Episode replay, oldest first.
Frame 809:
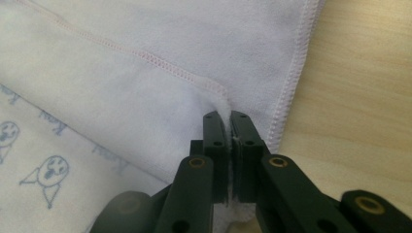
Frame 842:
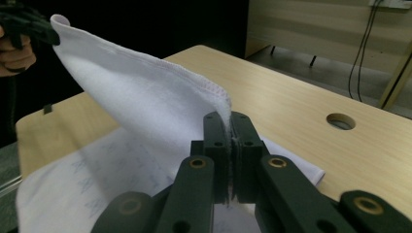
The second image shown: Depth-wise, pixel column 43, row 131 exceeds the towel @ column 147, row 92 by 12.8 inches.
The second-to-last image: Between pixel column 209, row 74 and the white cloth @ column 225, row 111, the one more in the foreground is the white cloth @ column 225, row 111.
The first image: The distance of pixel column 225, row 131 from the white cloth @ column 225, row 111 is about 0.7 inches.
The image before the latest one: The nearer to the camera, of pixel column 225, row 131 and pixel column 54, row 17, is pixel column 225, row 131.
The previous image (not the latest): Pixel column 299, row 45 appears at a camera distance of 4.4 inches.
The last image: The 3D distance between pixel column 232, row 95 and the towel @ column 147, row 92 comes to 14.3 inches.
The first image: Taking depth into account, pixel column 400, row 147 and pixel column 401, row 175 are 0.5 inches apart.
